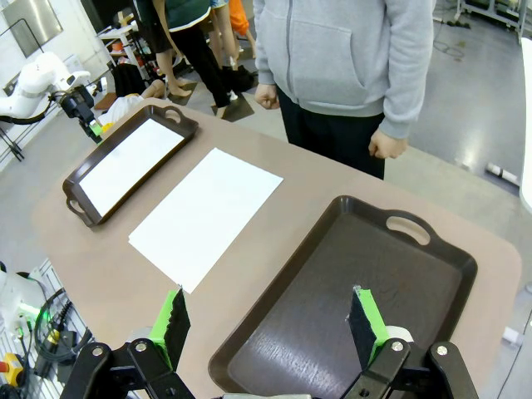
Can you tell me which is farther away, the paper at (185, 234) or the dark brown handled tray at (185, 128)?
dark brown handled tray

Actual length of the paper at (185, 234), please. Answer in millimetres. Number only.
294

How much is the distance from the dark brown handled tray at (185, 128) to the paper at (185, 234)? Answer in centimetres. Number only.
34.5

